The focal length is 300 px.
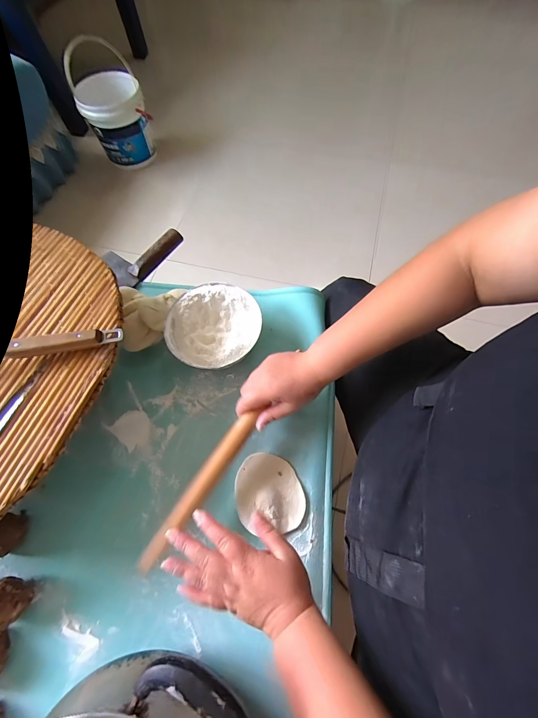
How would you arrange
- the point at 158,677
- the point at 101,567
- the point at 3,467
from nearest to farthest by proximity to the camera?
the point at 158,677, the point at 3,467, the point at 101,567

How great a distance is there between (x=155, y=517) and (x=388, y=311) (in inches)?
15.47

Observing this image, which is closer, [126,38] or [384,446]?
[384,446]

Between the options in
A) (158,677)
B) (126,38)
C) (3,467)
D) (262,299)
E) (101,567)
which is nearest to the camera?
(158,677)

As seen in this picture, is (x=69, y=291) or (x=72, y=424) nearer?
(x=72, y=424)

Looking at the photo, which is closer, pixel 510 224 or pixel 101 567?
pixel 510 224

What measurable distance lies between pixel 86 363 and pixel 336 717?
39.2cm

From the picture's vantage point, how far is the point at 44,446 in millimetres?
317

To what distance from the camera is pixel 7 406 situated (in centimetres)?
33.4

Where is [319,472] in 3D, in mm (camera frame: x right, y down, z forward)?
(71, 161, 427)

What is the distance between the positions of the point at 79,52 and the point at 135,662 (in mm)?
1856

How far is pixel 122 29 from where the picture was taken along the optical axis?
1723 mm

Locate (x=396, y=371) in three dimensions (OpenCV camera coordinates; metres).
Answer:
(0.185, 0.018, 0.439)

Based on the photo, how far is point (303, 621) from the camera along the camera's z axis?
10.89 inches

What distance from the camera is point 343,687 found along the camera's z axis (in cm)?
23.8

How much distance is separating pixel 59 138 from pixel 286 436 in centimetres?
169.1

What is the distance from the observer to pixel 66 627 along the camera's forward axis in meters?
0.359

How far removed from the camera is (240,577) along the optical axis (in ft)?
0.976

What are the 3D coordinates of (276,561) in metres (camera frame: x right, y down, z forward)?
(0.007, 0.203, 0.303)

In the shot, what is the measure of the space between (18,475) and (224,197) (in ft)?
4.587

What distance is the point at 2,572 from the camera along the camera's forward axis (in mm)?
382

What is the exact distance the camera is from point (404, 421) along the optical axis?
33.0cm

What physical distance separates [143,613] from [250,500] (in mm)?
176
